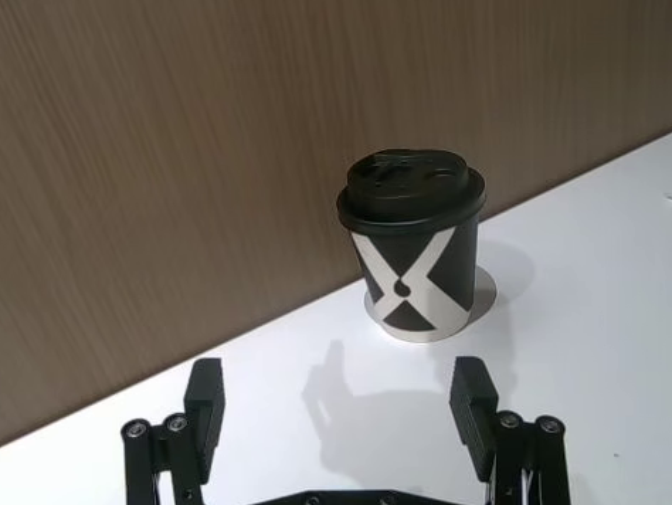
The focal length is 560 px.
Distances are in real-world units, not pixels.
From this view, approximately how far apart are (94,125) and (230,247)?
118 mm

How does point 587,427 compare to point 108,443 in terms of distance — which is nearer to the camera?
point 587,427

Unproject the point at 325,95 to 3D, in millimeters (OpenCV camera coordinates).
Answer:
(-7, -105, 378)

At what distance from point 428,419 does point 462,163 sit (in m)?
0.146

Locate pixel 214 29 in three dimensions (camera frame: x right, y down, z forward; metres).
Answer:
(-0.072, -0.132, 0.328)

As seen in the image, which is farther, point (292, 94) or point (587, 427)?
point (292, 94)

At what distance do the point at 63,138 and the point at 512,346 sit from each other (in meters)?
0.290

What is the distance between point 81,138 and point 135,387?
0.172 metres

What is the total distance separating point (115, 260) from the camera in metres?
0.348

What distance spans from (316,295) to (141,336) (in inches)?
5.26

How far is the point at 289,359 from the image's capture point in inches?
14.70

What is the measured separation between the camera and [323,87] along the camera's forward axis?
375 mm

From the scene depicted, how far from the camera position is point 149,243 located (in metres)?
0.355

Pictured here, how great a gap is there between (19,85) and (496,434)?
28.8 cm

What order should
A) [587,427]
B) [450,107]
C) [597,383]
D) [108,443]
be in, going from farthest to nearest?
[450,107] → [108,443] → [597,383] → [587,427]

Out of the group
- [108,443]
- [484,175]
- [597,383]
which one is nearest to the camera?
[597,383]

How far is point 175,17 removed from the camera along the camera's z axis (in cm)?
31.5

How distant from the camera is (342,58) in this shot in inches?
14.74

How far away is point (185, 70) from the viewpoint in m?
0.328

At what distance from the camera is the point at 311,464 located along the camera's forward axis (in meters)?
0.292

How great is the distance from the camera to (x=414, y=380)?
1.092ft

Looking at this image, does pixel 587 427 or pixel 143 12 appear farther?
pixel 143 12

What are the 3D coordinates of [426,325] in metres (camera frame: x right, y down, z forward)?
(0.056, 0.046, 0.352)
